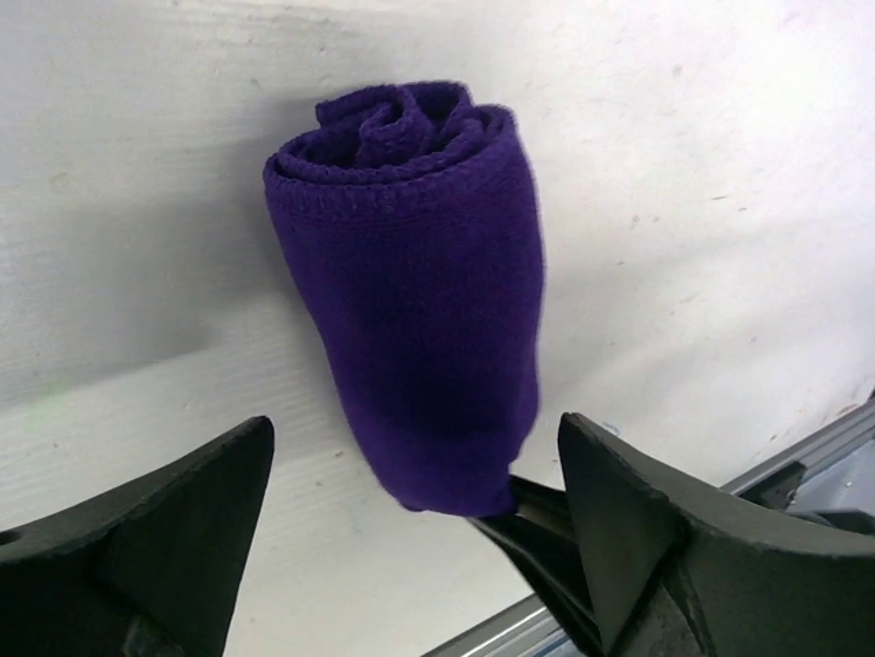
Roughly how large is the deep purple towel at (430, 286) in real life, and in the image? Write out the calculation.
Physical size ≈ 14.2 cm
Opposite edges: (366, 88), (503, 511)
Size in the image = √((503 − 366)² + (511 − 88)²) = 445 px
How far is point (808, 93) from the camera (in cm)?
27.5
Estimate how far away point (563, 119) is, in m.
0.203
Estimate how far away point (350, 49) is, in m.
0.153
